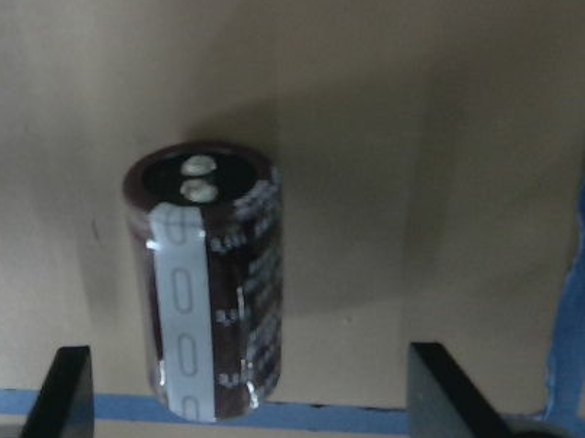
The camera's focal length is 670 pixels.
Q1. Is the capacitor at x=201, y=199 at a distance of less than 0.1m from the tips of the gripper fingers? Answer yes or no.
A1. yes

